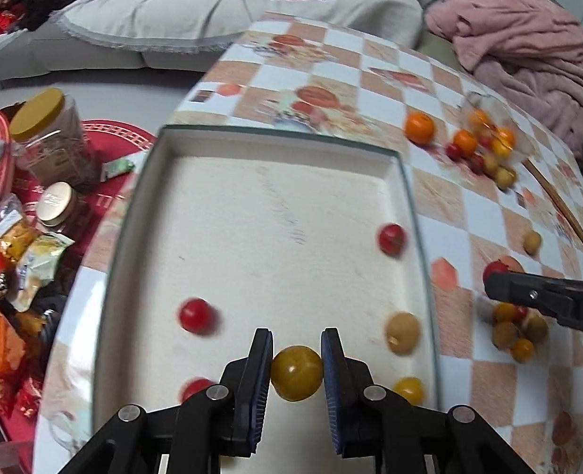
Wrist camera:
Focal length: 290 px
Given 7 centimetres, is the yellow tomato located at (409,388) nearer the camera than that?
no

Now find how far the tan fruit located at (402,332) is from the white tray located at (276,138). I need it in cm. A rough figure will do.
18 centimetres

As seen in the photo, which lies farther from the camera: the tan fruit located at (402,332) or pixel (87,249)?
pixel (87,249)

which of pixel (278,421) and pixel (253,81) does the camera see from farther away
pixel (253,81)

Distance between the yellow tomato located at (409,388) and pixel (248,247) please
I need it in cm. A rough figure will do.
15 centimetres

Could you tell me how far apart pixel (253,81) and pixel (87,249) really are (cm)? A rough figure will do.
35 centimetres

